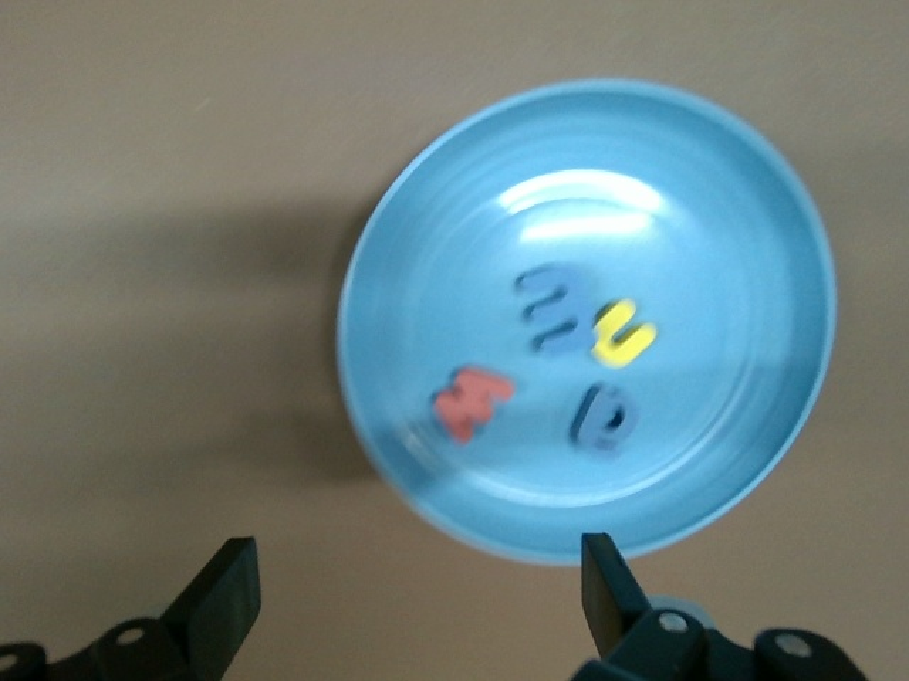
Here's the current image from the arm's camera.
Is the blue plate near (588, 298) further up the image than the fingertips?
yes
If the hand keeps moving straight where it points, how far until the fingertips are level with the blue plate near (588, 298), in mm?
79
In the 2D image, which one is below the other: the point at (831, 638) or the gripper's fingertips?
the point at (831, 638)
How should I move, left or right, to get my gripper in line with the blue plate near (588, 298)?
right
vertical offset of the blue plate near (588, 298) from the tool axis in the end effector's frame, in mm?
70 up
